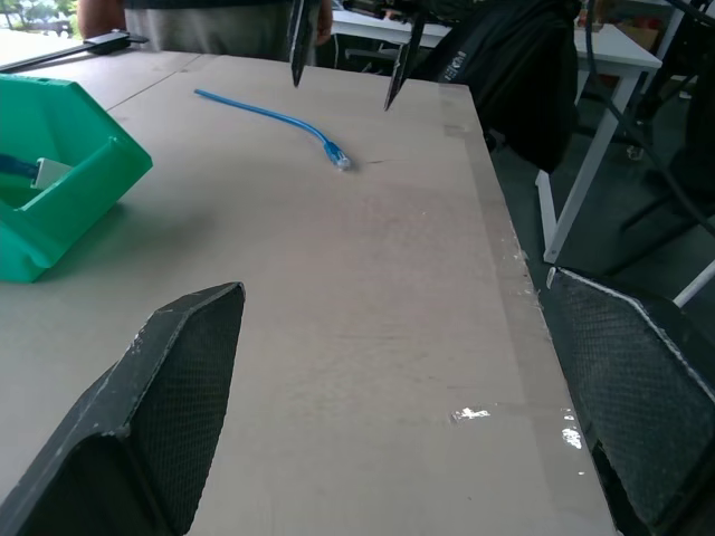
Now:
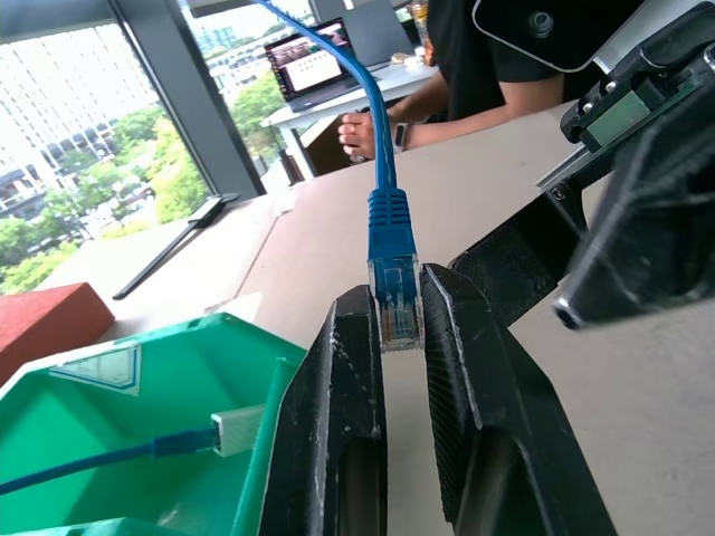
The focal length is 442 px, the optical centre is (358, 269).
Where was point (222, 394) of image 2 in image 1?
[53, 147]
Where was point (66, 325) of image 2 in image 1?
out of view
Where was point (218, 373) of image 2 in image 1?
[53, 128]
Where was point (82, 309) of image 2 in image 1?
out of view
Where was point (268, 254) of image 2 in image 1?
[150, 94]
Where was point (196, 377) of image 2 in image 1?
[32, 125]
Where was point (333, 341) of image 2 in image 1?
on the gripper
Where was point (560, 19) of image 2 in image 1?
out of view
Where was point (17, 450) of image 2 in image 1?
out of view
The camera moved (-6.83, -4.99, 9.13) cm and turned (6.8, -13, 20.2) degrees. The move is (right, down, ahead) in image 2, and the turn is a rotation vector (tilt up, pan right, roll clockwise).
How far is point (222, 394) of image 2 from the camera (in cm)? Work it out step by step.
Match in image 1: (53, 147)
Lens distortion: small
Corrected for the turn = (53, 147) rotated by (-6.8, 13, -20.2) degrees = (173, 293)
Parallax in y = 293 - 394 = -101 px
Pixels from centre = 293 - 269 = 24 px
Depth = (focal length * move down - pixels from centre * move ahead) / parallax = (442 * (-4.99) - 24 * 9.13) / (-101) = (-2205.58 - 219.12) / (-101) = -2424.7 / (-101) = 24.0 cm
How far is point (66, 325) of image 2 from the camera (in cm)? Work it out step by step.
Match in image 1: out of view, so can't triangulate
Depth ≈ 42.3 cm
